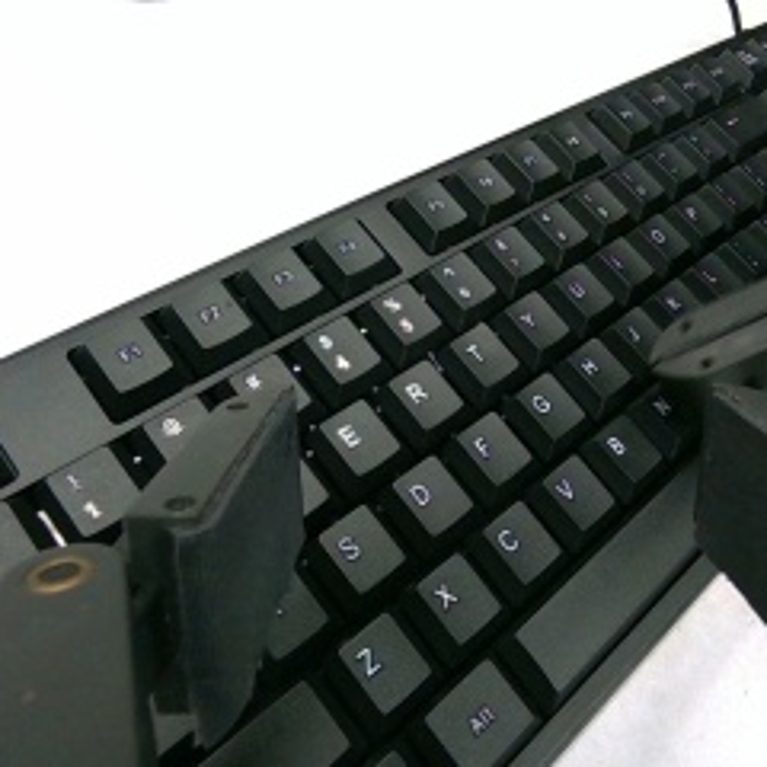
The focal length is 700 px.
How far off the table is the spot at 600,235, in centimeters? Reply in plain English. The spot at 600,235 is 2.1 centimeters above the table.
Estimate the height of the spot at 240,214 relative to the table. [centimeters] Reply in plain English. The spot at 240,214 is 0.0 centimeters above the table.
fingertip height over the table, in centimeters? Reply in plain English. The fingertips are 5.8 centimeters off the table.
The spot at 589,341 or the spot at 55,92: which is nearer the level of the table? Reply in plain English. Of the spot at 589,341 and the spot at 55,92, the spot at 55,92 is lower.
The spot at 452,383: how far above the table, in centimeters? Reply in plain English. The spot at 452,383 is 1.7 centimeters above the table.
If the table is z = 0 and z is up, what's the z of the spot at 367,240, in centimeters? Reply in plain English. The spot at 367,240 is 2.3 centimeters above the table.
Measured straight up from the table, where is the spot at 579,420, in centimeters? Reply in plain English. Relative to the table, the height of the spot at 579,420 is 2.1 centimeters.
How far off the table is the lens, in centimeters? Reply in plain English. The camera is 15.4 centimeters above the table.
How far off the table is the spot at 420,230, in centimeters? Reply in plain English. Measured up from the table, the spot at 420,230 is at 2.1 centimeters.
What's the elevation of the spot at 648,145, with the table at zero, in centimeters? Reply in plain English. Relative to the table, the height of the spot at 648,145 is 1.9 centimeters.
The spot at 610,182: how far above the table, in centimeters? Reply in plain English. Measured up from the table, the spot at 610,182 is at 2.2 centimeters.
